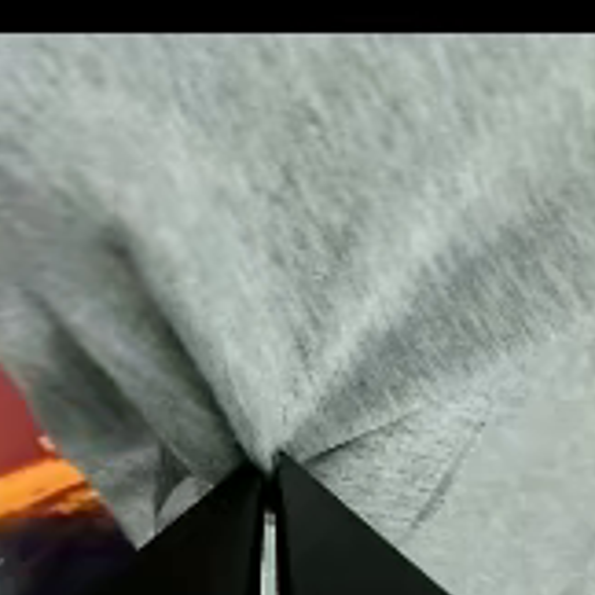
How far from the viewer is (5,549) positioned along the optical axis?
242mm

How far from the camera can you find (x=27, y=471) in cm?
22.9

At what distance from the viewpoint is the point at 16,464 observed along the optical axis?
0.744ft

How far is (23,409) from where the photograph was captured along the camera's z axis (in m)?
0.219

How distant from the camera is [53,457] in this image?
9.00 inches
